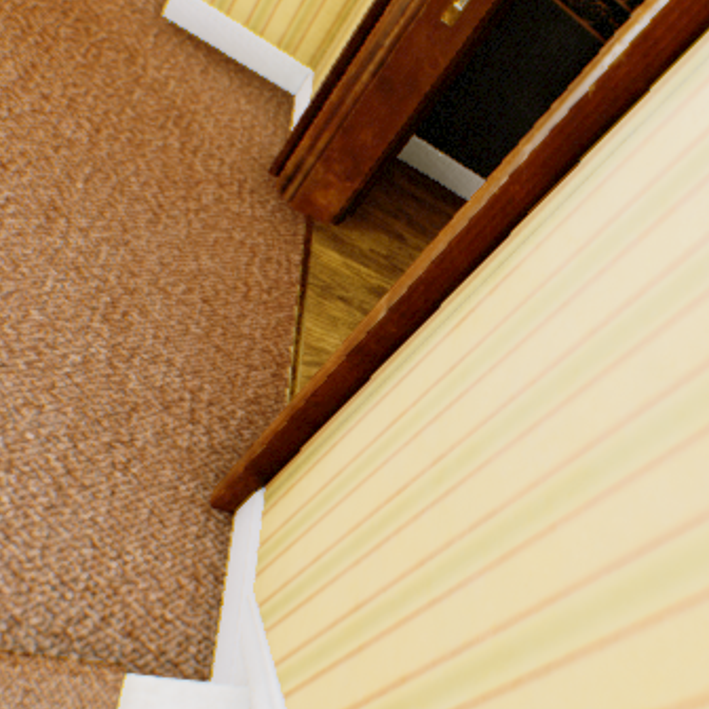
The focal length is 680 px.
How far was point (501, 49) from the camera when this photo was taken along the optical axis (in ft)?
10.8

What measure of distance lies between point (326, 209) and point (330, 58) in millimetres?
808

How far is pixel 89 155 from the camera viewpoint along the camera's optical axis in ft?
8.20

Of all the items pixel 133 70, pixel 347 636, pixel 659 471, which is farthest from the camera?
pixel 133 70

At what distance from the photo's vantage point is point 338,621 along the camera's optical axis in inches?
49.2

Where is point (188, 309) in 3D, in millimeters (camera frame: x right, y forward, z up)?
(-511, 2312, 145)

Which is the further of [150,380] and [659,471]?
[150,380]

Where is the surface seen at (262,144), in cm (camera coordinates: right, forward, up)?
(-38, 311, 93)

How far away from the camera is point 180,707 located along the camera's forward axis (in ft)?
4.49

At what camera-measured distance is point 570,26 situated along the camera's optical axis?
10.4ft

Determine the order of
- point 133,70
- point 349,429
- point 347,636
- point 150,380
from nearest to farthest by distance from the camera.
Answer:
point 347,636, point 349,429, point 150,380, point 133,70

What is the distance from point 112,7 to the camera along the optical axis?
10.2 feet

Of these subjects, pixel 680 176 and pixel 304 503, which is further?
pixel 304 503

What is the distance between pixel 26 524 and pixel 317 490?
0.67m

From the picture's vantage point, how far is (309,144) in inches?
110

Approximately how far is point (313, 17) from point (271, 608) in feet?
8.98

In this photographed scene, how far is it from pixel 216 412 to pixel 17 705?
3.23ft

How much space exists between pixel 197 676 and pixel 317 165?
1910 mm

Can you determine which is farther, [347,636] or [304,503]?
[304,503]

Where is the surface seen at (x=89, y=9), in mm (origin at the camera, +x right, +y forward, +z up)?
(-1045, 3012, 1408)

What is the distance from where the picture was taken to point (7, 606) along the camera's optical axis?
61.4 inches

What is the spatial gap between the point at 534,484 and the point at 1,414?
140 centimetres

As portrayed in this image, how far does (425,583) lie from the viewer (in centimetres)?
105
